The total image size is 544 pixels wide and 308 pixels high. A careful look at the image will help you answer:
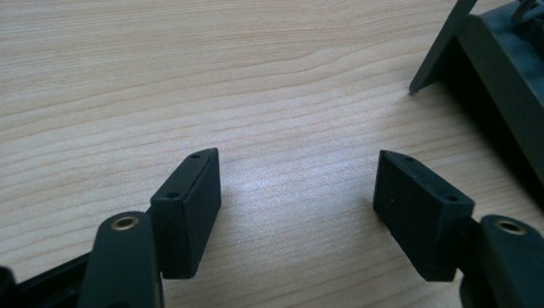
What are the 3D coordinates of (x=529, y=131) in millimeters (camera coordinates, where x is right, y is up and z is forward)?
(91, 8, 98)

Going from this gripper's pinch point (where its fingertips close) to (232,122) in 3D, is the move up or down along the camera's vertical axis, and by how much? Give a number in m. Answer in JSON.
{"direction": "up", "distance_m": 0.022}

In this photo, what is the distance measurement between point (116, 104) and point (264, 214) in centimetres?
9.0

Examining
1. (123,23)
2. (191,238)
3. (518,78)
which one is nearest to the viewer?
(191,238)

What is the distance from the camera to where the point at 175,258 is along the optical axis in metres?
0.068

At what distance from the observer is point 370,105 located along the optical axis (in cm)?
13.4

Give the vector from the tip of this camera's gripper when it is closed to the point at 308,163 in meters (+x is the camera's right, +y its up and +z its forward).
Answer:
(0.006, 0.003, 0.005)

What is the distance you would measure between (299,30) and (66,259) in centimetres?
15.4

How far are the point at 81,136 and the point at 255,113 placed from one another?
0.259 ft

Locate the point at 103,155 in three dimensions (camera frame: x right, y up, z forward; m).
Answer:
(-0.073, -0.001, 0.119)

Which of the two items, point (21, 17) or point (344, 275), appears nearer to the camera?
point (344, 275)

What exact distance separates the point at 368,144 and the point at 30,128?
0.501ft

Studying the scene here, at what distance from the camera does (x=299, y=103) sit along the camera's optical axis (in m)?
0.134

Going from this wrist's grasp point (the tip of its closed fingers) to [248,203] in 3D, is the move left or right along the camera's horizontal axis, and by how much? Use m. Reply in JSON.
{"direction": "left", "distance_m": 0.019}

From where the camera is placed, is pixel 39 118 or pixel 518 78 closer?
pixel 518 78

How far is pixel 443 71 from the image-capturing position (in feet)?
0.434

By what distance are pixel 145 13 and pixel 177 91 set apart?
0.069 m

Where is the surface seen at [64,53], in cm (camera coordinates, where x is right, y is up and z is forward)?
(-11.2, 5.5, 14.9)

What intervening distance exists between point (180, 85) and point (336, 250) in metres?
0.105

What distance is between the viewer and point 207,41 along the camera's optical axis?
0.155m

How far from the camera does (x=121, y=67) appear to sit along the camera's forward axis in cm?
14.4

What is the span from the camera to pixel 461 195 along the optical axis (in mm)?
64

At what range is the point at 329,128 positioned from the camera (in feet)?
0.416

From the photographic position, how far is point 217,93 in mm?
137

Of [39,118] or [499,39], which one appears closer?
[499,39]

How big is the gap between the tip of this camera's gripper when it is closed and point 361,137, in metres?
0.035

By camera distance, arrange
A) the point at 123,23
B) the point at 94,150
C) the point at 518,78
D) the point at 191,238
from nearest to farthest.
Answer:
1. the point at 191,238
2. the point at 518,78
3. the point at 94,150
4. the point at 123,23
